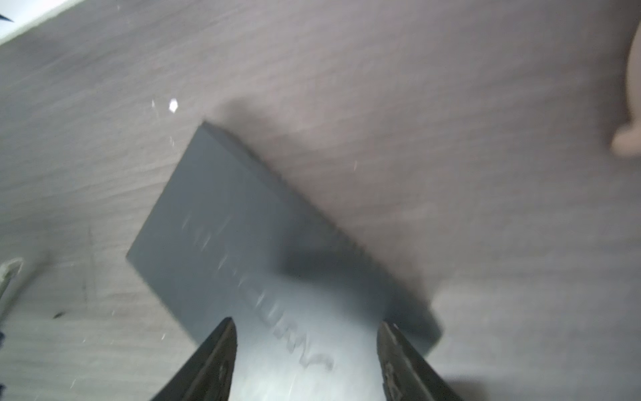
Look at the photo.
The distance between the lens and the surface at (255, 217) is 0.124 meters.
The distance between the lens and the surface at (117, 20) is 0.182 meters.
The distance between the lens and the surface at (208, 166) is 0.132 meters.
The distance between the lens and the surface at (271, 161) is 0.147 meters.
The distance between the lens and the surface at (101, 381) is 0.190 meters.
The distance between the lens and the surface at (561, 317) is 0.106 meters.
